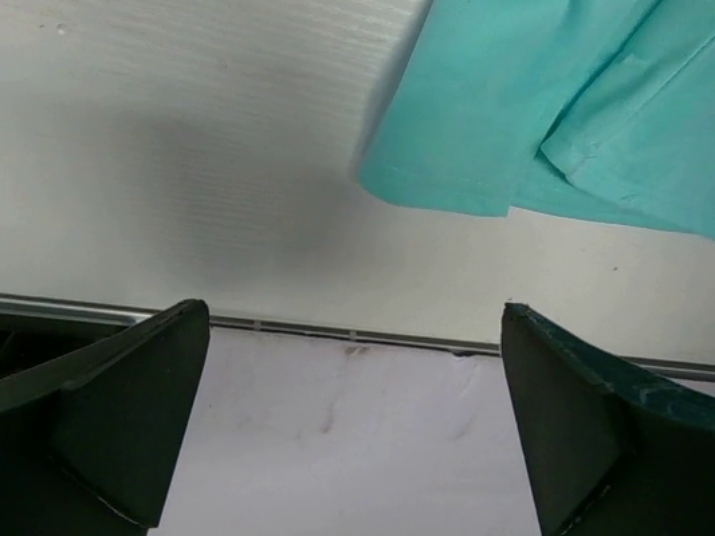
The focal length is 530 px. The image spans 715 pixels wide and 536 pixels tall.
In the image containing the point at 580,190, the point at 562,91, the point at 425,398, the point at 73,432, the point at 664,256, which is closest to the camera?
the point at 73,432

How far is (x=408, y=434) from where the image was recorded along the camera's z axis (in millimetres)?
365

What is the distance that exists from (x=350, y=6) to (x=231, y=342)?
17.9cm

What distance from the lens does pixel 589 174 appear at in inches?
9.22

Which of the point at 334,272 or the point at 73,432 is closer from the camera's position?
the point at 73,432

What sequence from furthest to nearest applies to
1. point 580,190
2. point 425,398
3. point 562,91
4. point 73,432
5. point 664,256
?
1. point 425,398
2. point 664,256
3. point 580,190
4. point 562,91
5. point 73,432

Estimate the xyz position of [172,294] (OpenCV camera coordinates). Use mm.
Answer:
(-92, 13, 265)

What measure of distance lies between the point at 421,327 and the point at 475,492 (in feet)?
0.689

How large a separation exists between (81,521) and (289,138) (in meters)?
0.161

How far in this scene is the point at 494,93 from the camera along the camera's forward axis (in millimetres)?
211

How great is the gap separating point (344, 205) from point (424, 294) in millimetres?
74

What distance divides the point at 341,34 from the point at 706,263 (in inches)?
9.59

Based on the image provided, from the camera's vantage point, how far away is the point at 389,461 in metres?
0.385

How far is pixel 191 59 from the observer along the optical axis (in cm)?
19.3

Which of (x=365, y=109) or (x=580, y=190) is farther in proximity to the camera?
(x=580, y=190)

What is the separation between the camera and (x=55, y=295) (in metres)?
0.258

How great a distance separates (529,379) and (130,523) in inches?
3.55

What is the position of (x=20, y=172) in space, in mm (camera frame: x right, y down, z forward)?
(-137, -39, 215)

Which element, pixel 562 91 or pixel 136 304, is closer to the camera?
pixel 562 91

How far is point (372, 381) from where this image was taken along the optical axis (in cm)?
32.1

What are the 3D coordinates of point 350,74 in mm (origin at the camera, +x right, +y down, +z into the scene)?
(-3, -76, 203)

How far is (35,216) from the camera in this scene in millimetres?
228

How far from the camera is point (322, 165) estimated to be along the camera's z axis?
0.745 ft
